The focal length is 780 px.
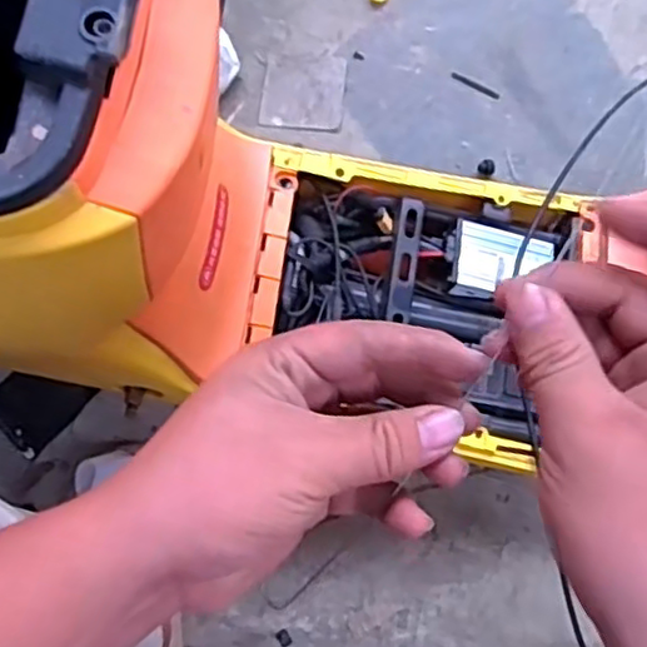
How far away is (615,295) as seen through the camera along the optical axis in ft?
0.89

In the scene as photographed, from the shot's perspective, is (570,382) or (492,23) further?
(492,23)

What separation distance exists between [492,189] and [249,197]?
0.763 feet

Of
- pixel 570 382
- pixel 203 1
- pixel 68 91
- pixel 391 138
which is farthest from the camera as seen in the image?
pixel 391 138

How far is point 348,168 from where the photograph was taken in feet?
2.35

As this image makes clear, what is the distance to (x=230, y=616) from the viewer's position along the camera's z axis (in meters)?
0.77

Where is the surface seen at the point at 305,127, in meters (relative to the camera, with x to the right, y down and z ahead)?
(-0.016, -0.227, 0.930)

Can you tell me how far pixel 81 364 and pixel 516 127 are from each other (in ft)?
2.00

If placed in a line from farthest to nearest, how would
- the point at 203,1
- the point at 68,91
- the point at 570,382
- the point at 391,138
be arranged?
the point at 391,138
the point at 203,1
the point at 68,91
the point at 570,382

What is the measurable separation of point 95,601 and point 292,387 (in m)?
0.10

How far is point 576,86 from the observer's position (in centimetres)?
93.4

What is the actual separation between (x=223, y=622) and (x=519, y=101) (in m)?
0.68

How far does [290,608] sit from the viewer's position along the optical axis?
2.542 feet

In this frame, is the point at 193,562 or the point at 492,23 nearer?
the point at 193,562

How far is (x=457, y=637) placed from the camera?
30.08 inches

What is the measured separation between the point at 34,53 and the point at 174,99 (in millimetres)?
74

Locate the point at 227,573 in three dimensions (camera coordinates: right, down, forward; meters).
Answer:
(-0.032, 0.088, 0.269)

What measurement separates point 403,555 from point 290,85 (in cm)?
55.7

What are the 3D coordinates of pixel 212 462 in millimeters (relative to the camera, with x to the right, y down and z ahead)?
(-36, 47, 260)

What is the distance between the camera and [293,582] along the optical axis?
0.78 m

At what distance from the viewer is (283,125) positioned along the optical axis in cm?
93.1

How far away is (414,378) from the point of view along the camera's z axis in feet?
0.94
